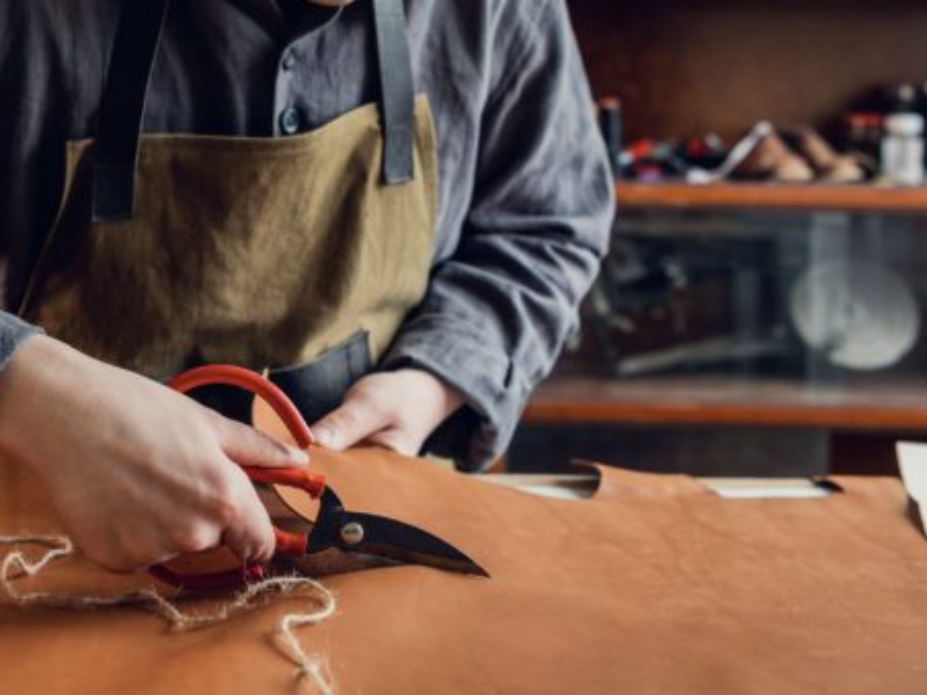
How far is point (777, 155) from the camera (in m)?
2.609
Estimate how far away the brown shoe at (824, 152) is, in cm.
262.9
